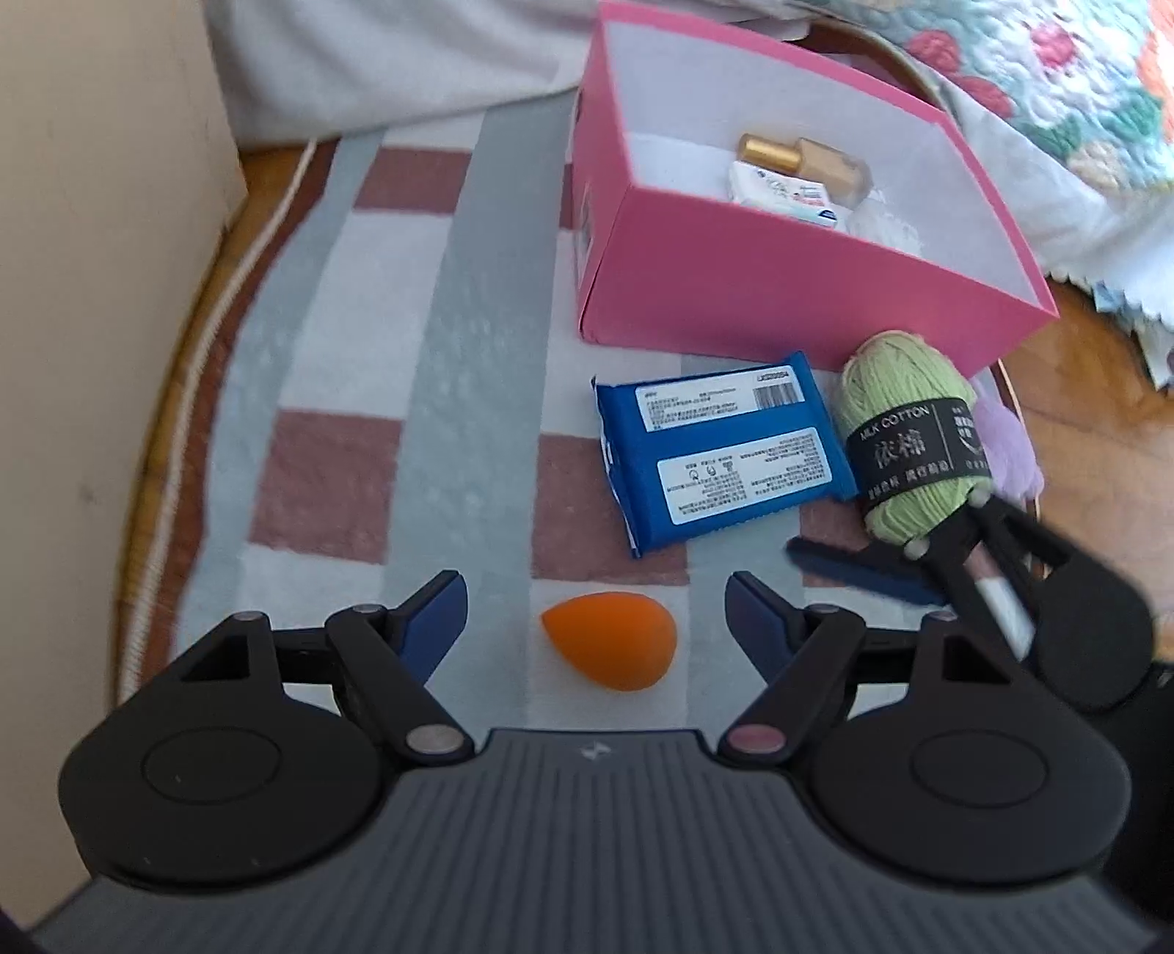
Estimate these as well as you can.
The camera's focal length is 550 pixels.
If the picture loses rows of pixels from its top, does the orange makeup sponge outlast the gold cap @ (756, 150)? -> yes
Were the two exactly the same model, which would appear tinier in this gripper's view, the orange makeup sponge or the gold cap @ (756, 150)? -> the gold cap
